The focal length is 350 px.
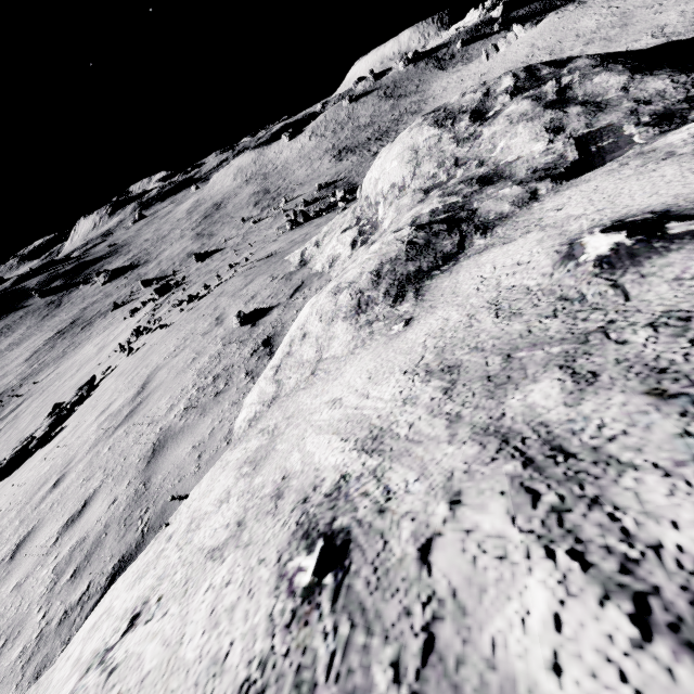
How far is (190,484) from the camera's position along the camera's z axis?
11.2 ft

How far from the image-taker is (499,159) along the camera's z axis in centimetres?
497

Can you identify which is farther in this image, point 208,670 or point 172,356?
point 172,356

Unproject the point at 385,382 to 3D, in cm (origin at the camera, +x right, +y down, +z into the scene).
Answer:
(26, 24, 232)

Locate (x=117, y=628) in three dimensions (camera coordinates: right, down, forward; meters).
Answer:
(-1.25, 1.53, 1.89)

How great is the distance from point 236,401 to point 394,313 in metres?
2.37

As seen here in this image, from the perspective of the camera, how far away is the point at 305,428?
2.53m

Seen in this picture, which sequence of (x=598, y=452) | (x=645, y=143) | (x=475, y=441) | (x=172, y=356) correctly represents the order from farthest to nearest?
(x=172, y=356) > (x=645, y=143) > (x=475, y=441) > (x=598, y=452)

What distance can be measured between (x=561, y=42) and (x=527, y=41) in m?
9.18

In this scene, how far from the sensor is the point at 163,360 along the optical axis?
843 cm

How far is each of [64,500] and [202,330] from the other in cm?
485

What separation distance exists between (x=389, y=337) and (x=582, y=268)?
4.70 feet

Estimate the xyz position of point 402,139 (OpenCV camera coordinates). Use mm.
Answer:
(1112, -4135, 6910)

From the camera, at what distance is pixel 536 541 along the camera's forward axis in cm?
101

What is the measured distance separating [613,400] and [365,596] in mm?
1139

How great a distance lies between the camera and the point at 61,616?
9.46ft

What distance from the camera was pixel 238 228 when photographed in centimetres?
5975

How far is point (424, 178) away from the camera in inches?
238

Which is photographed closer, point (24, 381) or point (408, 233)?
point (408, 233)

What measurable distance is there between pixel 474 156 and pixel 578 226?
3449 millimetres

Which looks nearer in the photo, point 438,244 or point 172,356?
point 438,244

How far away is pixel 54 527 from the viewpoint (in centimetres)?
432

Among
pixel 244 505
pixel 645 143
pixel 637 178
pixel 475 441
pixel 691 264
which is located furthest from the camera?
pixel 645 143
